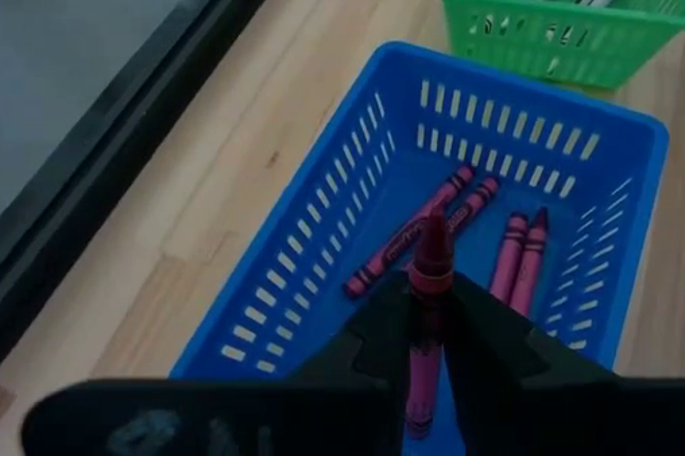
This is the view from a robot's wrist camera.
If this photo were printed and then turned round through a half circle, which side would the blue basket at pixel x=619, y=139 be on, left or right? Return JSON. Answer: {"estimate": "left"}
Is it true that the part of the blue basket at pixel x=619, y=139 is anywhere but the left half of the image? Return JSON. Answer: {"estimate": "yes"}
